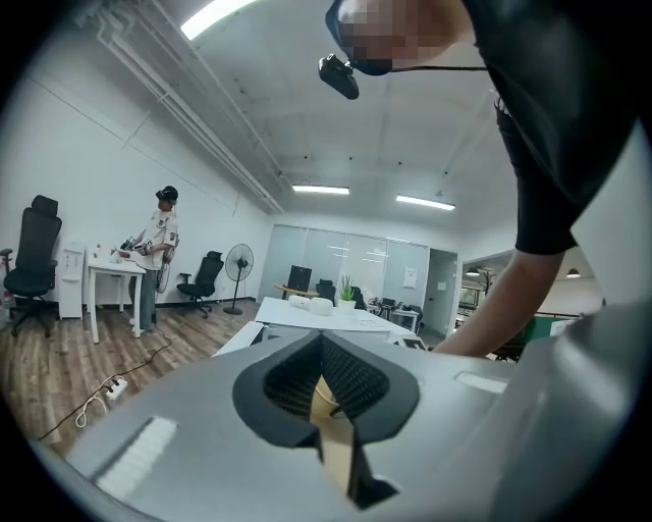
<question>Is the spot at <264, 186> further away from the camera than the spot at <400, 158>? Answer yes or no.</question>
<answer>yes</answer>
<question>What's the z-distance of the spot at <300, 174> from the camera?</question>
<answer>About 12.4 feet from the camera.</answer>
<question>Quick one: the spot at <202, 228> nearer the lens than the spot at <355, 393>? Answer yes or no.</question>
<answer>no</answer>
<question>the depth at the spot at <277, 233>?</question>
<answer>Somewhere near 14.4 feet.</answer>
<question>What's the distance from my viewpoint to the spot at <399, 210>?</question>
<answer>Its depth is about 12.8 feet.</answer>
